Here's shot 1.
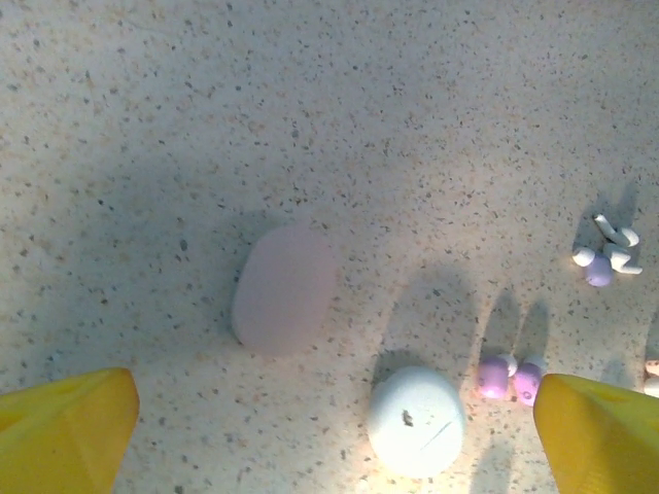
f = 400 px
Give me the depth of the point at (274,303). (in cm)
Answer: 19.5 cm
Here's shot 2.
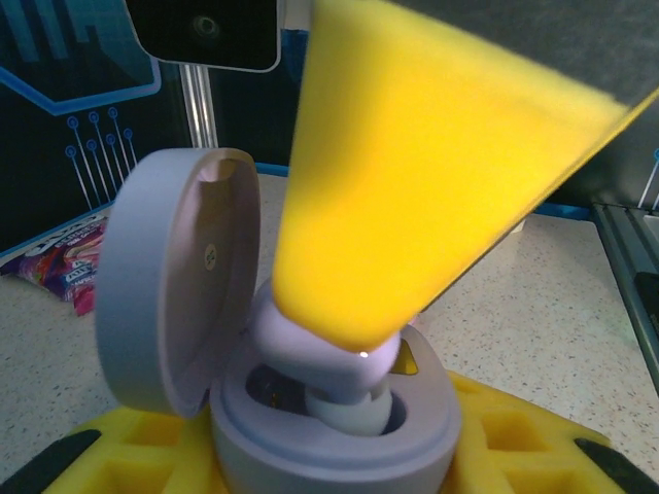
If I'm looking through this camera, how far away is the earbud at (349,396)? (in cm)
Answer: 5.2 cm
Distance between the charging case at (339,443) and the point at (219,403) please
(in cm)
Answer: 1.8 cm
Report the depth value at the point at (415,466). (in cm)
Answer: 4.9 cm
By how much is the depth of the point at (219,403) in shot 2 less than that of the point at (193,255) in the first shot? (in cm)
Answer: 13.4 cm
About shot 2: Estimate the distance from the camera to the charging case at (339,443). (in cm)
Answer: 4.9 cm
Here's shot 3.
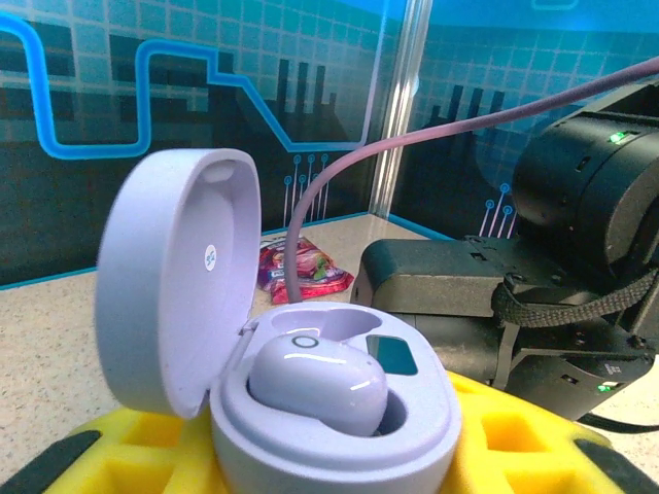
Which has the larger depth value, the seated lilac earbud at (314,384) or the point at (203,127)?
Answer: the point at (203,127)
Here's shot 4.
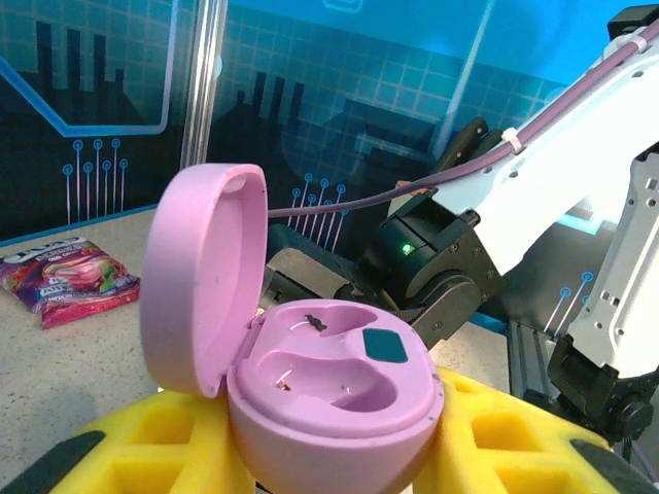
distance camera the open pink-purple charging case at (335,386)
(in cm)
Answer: 7.4 cm
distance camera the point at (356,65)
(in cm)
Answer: 72.4 cm
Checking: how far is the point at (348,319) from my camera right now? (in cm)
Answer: 9.8 cm
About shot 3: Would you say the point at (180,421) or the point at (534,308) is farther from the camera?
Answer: the point at (534,308)
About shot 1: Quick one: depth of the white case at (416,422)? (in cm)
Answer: 18.2 cm
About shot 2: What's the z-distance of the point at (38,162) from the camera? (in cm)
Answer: 56.0 cm
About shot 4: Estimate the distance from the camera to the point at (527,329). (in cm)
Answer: 71.4 cm
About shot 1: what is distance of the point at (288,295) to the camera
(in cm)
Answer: 19.8 cm
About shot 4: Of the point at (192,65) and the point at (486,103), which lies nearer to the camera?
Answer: the point at (486,103)
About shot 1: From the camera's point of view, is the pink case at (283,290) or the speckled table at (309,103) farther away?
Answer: the speckled table
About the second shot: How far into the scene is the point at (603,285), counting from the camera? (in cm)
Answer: 43.6 cm
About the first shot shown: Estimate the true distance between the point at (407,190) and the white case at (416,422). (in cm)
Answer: 12.5 cm
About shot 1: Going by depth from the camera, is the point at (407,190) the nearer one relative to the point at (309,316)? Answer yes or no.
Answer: no
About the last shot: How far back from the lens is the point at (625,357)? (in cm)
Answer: 35.8 cm
